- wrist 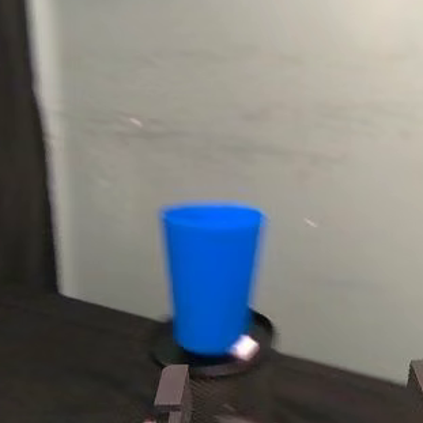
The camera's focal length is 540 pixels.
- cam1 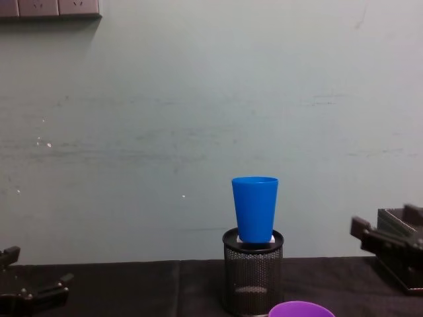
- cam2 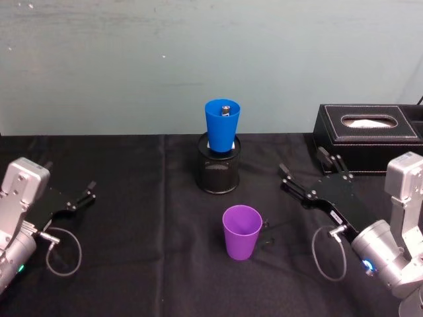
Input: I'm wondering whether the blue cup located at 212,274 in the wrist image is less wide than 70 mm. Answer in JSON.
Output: {"estimate": true}
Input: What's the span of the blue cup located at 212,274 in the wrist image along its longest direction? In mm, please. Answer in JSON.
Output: {"estimate_mm": 94}
